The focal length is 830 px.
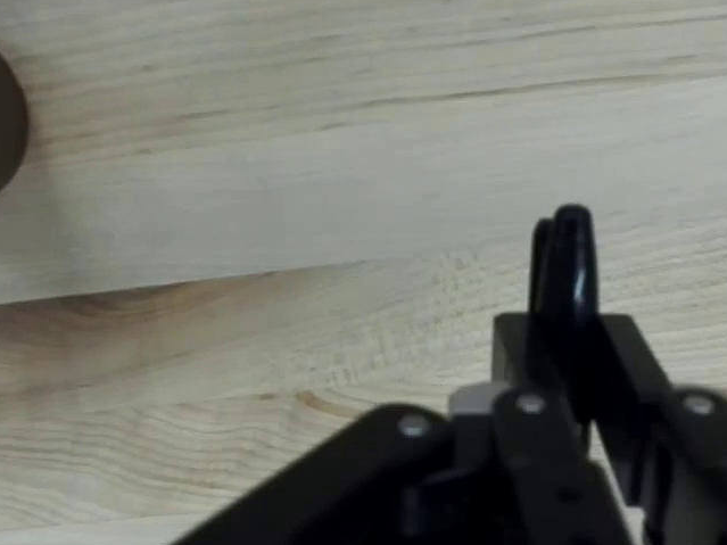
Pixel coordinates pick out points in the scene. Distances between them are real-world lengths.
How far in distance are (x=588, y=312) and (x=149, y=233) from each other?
0.526 feet

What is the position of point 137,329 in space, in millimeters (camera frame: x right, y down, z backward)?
(-75, 19, -283)

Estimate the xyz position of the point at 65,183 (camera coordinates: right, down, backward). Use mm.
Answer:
(-94, -28, -271)

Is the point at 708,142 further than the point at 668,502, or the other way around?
the point at 708,142

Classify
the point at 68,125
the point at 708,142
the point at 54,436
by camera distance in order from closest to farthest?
the point at 708,142 → the point at 68,125 → the point at 54,436

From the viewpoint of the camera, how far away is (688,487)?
0.112 metres

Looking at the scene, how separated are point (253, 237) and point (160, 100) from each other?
5.0cm

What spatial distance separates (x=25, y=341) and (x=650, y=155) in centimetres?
21.3

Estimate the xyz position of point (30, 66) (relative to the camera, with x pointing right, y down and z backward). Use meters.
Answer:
(-0.100, -0.062, -0.261)

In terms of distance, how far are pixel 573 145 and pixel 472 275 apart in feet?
0.169

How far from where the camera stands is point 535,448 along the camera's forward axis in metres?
0.111

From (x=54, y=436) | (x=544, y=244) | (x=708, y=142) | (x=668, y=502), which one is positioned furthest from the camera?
(x=54, y=436)

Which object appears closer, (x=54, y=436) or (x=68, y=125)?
(x=68, y=125)

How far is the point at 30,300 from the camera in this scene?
28.5 centimetres

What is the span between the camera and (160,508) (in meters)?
0.303

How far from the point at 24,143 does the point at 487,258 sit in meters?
0.148

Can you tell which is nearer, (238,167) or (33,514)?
(238,167)

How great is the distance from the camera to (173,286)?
277 millimetres

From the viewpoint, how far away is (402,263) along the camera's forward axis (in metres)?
0.266

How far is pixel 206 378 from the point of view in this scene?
286 millimetres

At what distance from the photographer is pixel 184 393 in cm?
28.9

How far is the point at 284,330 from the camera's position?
0.278 metres

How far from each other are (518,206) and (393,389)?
0.075m
